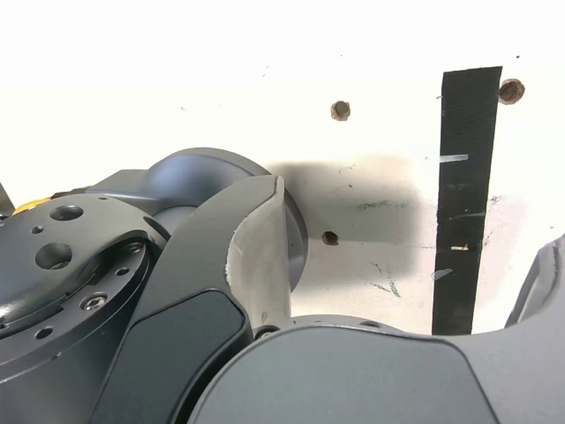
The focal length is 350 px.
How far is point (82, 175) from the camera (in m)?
0.220
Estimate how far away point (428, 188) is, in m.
0.160
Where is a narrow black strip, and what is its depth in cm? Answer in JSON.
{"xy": [470, 92], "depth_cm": 13.7}
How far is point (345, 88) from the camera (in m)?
0.150
